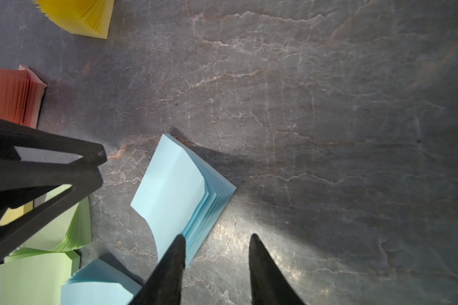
Q: Which piece, right or left, would the green page at pixel (33, 276) land in if the picture were sliced top to bottom at a point between the green page at pixel (33, 276) and the light blue page at pixel (170, 192)?
A: Left
Q: If the gripper drifted off the light blue page at pixel (170, 192) and ended up over the green page at pixel (33, 276), which way did it drift, left or right?
A: Left
Q: Adding atmospheric haze in post, where far objects fade toward gray, which of the green page at pixel (33, 276) or the light blue page at pixel (170, 192) would keep more of its original color?
A: The light blue page
Q: Suppose scene points in front of the lens get negative z values. Which object's z is the maximum of the two, the green page at pixel (33, 276) or the light blue page at pixel (170, 192)?
A: The light blue page
